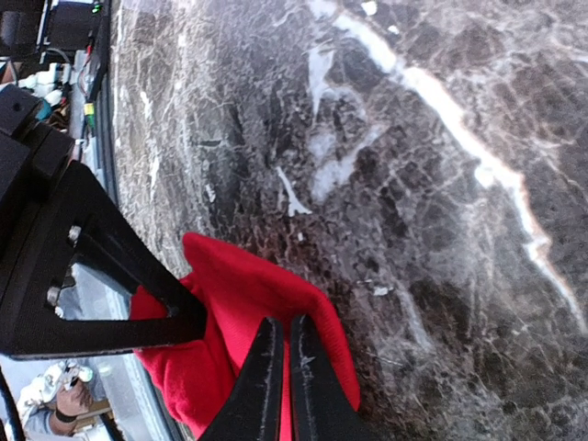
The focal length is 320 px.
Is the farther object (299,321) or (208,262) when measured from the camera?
(208,262)

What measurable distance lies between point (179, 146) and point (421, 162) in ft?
0.380

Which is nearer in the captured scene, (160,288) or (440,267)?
(440,267)

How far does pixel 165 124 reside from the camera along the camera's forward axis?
0.154 metres

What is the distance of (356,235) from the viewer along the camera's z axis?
76 millimetres

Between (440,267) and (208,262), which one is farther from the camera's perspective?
(208,262)

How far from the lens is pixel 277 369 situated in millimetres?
61

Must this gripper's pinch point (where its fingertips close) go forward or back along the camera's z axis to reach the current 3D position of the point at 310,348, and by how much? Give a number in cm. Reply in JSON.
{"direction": "back", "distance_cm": 1.8}

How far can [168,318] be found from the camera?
10.8 cm

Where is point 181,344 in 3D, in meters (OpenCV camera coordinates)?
(-0.040, 0.048, 0.111)

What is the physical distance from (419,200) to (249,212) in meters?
0.060

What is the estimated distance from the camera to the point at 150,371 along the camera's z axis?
105mm

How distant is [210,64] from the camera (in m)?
0.118

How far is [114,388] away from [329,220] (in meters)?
0.516

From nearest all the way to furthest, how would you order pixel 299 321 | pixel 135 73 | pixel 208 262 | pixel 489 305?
pixel 489 305, pixel 299 321, pixel 208 262, pixel 135 73

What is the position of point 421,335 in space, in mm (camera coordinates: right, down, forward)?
(31, 26, 65)

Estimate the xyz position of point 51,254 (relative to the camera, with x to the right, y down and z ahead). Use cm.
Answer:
(-6.7, 0.9, 7.3)

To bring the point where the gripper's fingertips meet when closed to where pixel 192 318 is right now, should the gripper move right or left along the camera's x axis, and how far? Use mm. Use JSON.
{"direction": "left", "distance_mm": 38}

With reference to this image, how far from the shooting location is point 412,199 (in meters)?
0.064

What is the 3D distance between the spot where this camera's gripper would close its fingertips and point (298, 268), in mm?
20

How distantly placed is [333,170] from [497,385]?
0.065 metres

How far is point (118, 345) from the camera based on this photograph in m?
0.086

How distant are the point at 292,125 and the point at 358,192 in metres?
0.029

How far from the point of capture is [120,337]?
0.088 m

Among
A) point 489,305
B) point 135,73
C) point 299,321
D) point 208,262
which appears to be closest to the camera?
point 489,305

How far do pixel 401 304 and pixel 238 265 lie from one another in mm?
48

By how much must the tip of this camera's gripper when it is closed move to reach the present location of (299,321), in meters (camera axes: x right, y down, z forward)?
(0.003, -0.005, -0.003)
